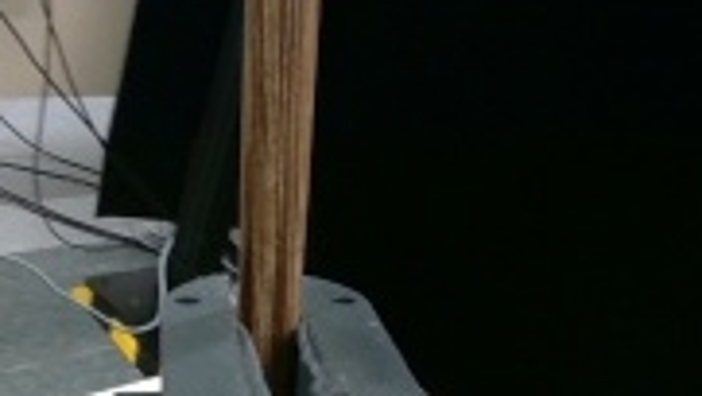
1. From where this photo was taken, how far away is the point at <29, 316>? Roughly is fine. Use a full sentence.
Seen from the camera, the point at <29, 316> lies at a depth of 1.54m.
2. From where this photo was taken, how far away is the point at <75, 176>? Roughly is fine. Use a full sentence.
Seen from the camera, the point at <75, 176> lies at a depth of 2.10m.
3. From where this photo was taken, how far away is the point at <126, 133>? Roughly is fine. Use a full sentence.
Seen from the camera, the point at <126, 133> lies at a depth of 1.56m.
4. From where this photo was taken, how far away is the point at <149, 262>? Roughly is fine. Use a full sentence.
Seen from the camera, the point at <149, 262> lies at a depth of 1.87m.
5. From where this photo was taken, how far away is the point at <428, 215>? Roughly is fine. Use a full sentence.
Seen from the camera, the point at <428, 215> lies at a depth of 1.39m.
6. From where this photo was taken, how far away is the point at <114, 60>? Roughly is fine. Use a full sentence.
Seen from the camera, the point at <114, 60> lies at a depth of 1.73m.
